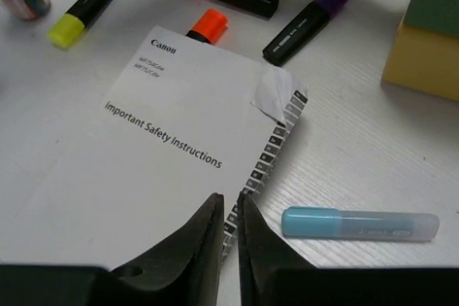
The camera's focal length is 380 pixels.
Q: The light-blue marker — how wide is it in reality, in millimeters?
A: 23
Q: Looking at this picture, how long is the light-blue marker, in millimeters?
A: 118
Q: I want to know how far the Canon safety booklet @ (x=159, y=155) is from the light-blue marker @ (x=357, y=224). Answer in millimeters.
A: 173
